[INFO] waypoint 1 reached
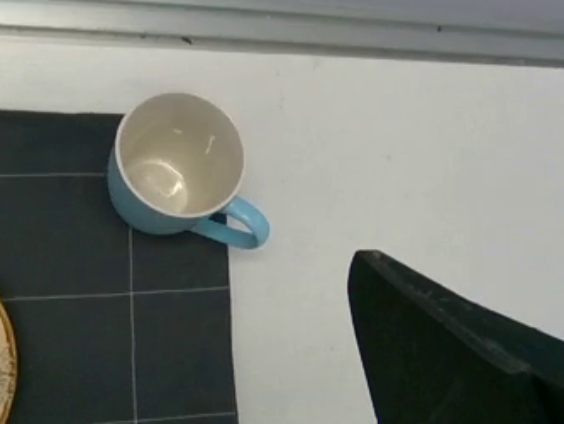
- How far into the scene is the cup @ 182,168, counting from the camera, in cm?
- Its depth is about 45.3cm.
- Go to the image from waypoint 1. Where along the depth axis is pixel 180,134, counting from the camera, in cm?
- Depth: 42.7cm.
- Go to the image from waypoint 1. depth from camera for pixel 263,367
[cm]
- Somewhere near 48.8cm.
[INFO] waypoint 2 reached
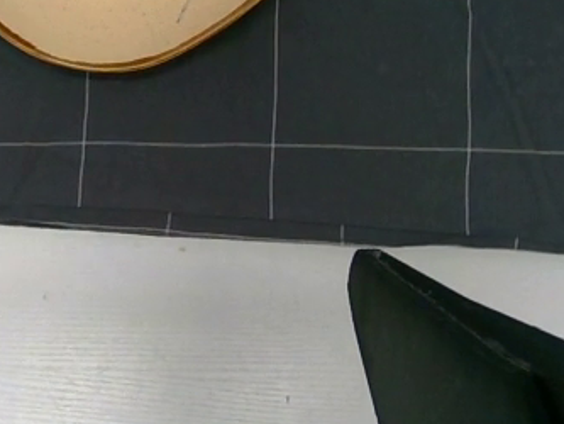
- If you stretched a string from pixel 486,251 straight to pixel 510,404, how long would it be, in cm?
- 28.0cm
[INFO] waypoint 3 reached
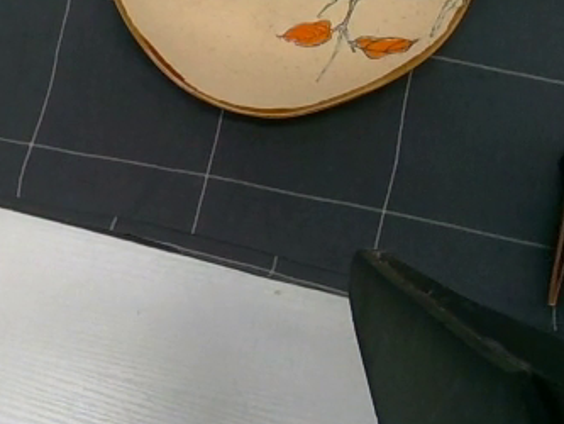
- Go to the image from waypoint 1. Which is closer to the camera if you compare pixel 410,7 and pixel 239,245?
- I'd say pixel 239,245.
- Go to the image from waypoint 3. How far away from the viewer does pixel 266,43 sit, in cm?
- I'd say 35.6cm.
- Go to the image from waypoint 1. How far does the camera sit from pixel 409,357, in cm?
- It's about 11.7cm away.
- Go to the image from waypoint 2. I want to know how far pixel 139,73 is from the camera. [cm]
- Roughly 32.6cm from the viewpoint.
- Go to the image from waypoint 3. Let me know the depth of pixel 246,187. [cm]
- 35.5cm.
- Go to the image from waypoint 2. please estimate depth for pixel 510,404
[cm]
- It's roughly 8.5cm from the lens.
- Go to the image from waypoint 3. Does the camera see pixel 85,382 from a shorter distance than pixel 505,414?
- No.
